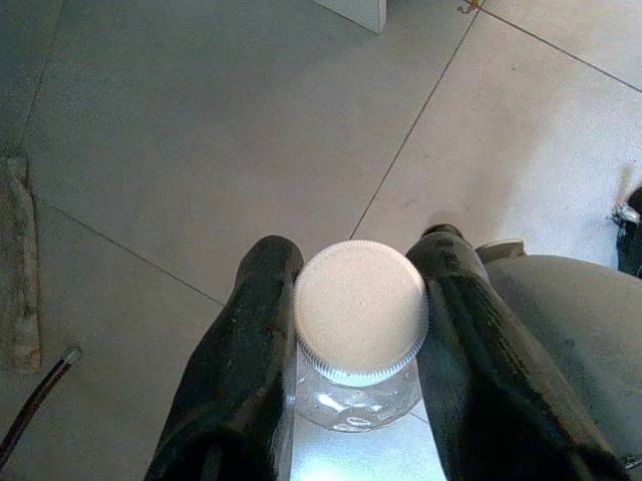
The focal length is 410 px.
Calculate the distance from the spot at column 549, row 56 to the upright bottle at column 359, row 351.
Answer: Around 61.4 cm.
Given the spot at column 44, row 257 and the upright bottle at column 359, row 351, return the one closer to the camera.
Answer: The upright bottle at column 359, row 351.
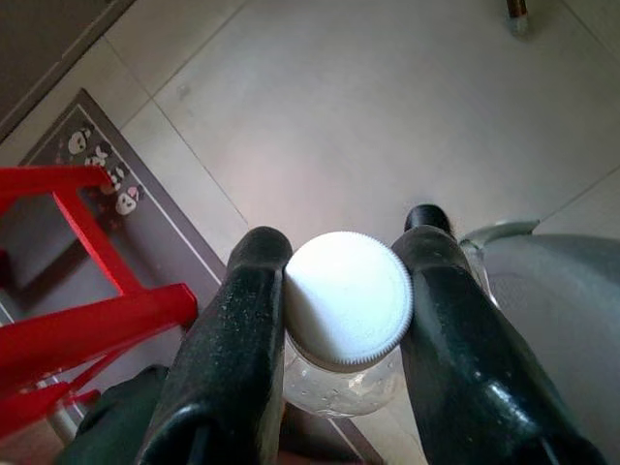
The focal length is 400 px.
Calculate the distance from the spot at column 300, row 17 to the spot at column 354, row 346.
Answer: Around 67.7 cm.
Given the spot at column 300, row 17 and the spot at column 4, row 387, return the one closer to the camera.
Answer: The spot at column 4, row 387.
